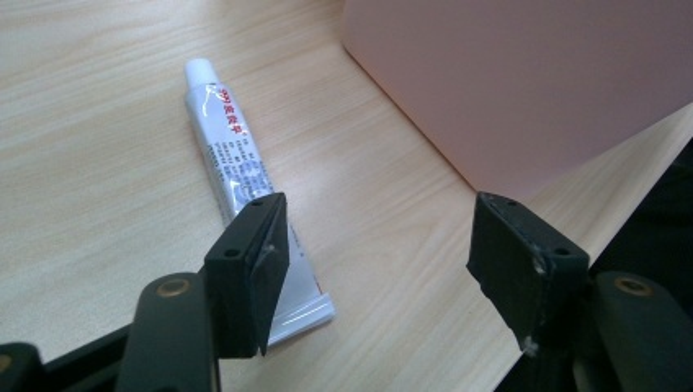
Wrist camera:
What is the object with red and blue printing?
It is a white squeeze tube with a cap.

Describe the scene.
A white tube with red and blue printed characters lies on a light wood-grain surface, between the two black fingers of a gripper. A plain pinkish object with flat sides stands near the edge of the surface at the upper right. The area beyond the edge is dark.

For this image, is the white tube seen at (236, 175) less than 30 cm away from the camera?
Yes

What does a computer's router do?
Directs data between networks

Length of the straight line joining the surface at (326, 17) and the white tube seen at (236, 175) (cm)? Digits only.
13.5

